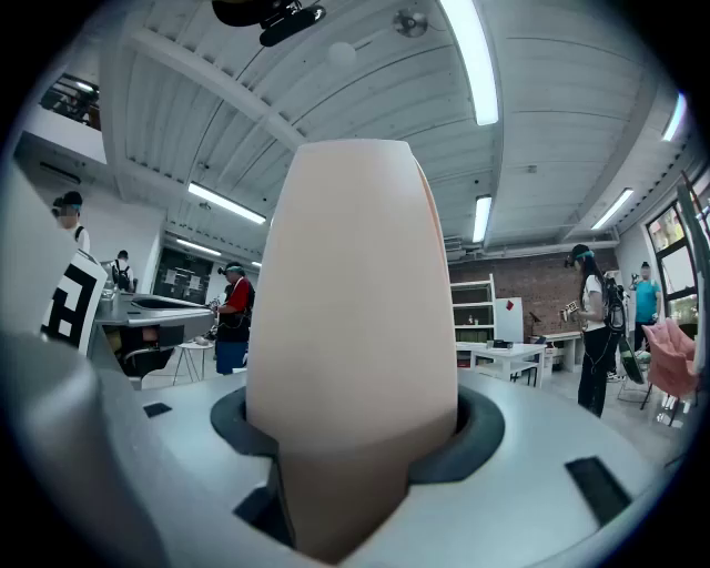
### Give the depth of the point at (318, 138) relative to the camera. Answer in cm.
about 147.7 centimetres

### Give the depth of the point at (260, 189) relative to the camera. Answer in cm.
about 222.0 centimetres

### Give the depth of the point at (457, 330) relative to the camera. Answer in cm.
about 298.9 centimetres

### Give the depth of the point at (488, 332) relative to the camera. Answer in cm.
about 263.7 centimetres

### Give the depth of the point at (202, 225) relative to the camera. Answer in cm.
about 317.5 centimetres

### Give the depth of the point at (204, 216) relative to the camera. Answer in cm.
about 283.9 centimetres

